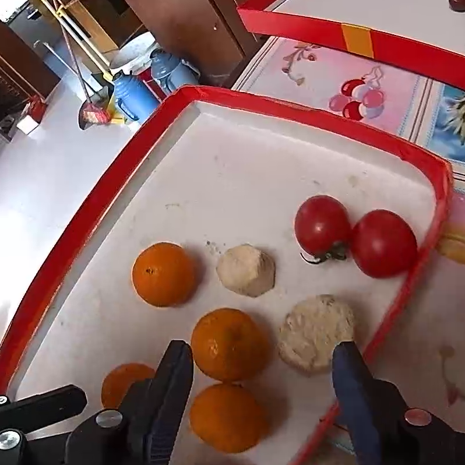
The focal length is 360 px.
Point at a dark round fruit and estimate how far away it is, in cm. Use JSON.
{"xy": [459, 2], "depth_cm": 21.6}
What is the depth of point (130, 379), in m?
0.166
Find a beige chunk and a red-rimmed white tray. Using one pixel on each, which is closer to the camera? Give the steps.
Beige chunk: at (320, 323), depth ≈ 15.1 cm
Red-rimmed white tray: at (219, 170), depth ≈ 23.7 cm
Comparison: 15.1 < 23.7
Closer: beige chunk
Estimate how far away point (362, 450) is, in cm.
7.9
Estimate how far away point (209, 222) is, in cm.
22.2
